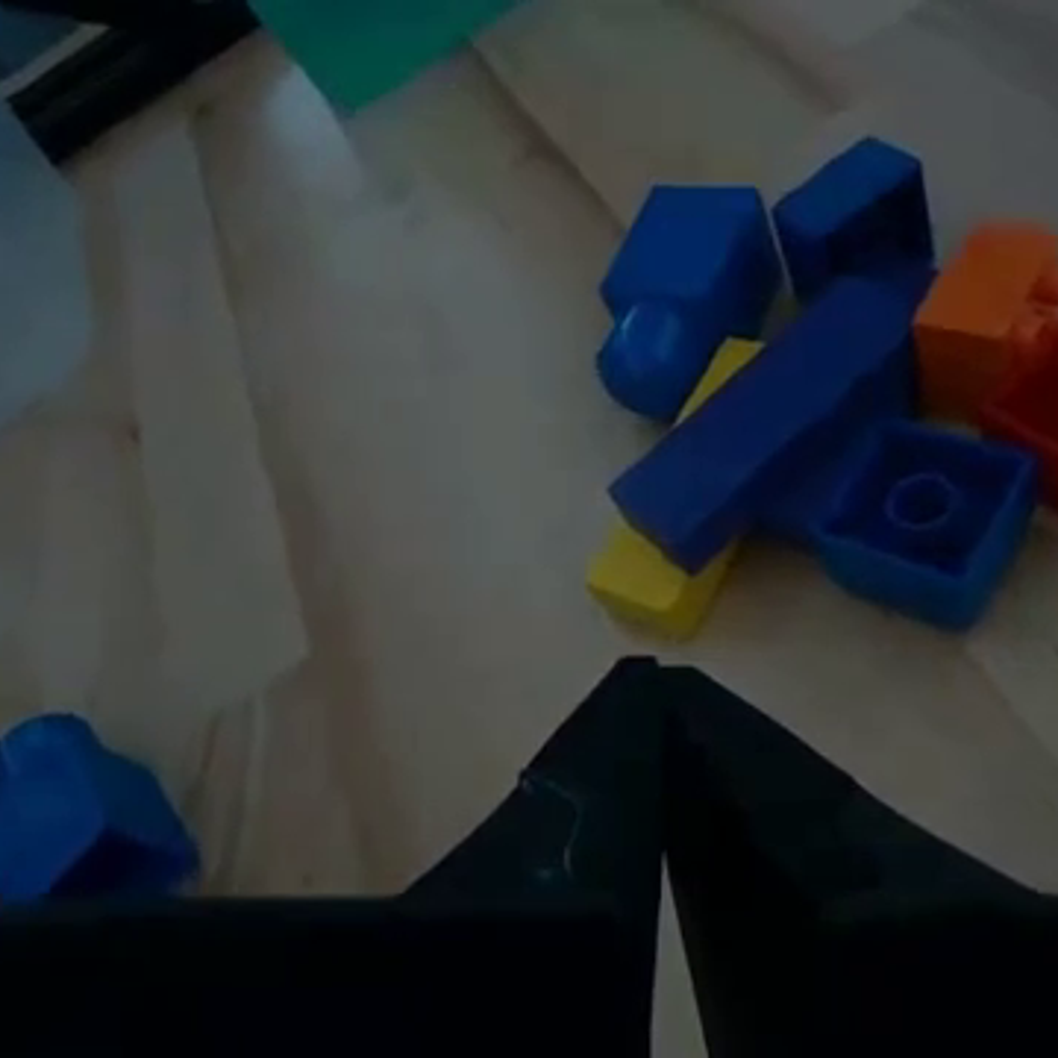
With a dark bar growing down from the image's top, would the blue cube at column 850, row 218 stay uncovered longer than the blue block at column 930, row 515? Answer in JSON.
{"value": "no"}
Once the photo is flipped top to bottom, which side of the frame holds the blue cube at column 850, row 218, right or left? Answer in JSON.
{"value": "right"}
